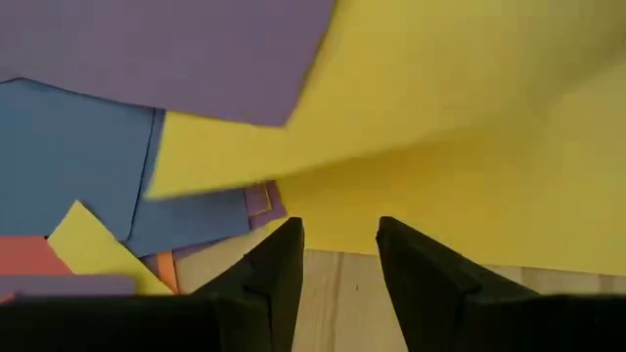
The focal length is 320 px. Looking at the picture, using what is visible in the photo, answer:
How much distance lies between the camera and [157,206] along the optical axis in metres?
0.26

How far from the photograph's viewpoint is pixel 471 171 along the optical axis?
8.87 inches

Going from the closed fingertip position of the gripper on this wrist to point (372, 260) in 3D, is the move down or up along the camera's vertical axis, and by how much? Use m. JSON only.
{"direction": "down", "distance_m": 0.039}

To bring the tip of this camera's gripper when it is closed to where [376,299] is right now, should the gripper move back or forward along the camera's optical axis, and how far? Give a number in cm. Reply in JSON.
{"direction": "forward", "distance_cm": 10.9}

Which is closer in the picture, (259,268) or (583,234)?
(259,268)

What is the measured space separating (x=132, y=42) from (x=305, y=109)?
0.615ft

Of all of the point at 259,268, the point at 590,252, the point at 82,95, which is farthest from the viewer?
the point at 82,95

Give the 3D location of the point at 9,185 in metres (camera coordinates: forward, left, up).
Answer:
(0.287, 0.280, -0.006)

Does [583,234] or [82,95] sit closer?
[583,234]

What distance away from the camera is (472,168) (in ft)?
0.74

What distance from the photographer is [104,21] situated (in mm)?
310

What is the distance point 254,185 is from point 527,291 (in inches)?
8.18

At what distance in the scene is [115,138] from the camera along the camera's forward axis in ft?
0.92

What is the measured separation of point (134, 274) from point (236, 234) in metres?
0.09

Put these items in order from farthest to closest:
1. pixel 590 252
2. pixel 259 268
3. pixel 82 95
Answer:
pixel 82 95 > pixel 590 252 > pixel 259 268

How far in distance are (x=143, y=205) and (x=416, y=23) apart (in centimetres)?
26.6

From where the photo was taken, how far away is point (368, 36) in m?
0.26

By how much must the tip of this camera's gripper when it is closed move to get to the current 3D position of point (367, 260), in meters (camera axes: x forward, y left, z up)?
(0.115, -0.027, -0.039)

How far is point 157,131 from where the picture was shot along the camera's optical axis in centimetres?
27.5

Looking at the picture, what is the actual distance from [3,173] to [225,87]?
0.738 feet

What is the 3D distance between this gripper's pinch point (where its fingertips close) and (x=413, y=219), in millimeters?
130

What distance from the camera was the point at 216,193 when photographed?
252mm

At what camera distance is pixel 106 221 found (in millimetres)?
263

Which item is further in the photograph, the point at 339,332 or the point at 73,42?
the point at 73,42

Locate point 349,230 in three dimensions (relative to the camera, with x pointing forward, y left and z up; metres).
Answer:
(0.230, -0.025, -0.037)

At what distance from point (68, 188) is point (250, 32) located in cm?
21.1

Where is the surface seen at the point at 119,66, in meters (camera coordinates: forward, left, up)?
(0.295, 0.184, 0.105)
